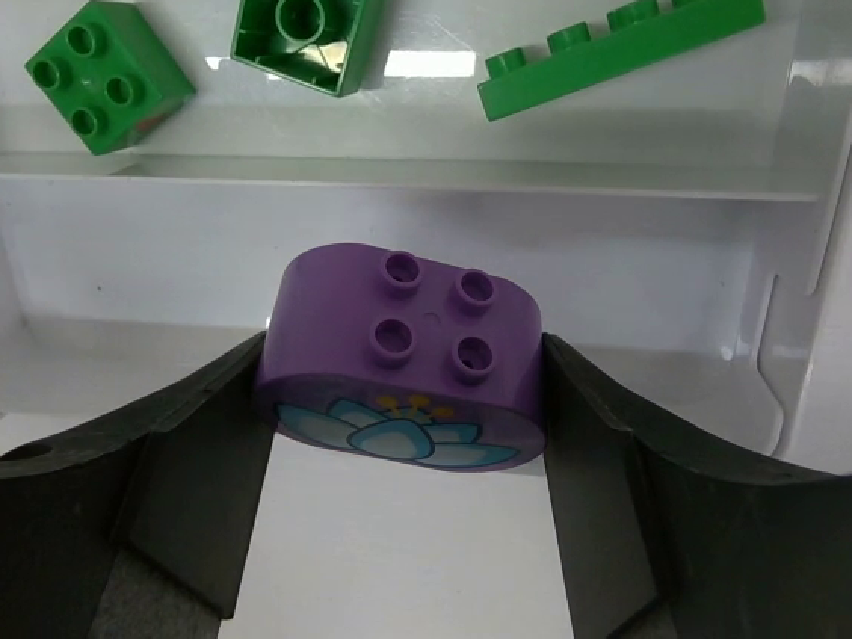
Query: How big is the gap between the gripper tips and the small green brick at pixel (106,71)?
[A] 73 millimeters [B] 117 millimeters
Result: B
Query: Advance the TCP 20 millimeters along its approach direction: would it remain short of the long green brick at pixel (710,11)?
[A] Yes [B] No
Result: A
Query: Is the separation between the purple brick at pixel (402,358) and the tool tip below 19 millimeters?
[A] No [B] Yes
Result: A
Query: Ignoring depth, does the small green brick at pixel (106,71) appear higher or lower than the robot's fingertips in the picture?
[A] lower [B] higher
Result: B
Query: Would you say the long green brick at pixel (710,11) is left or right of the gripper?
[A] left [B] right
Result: B
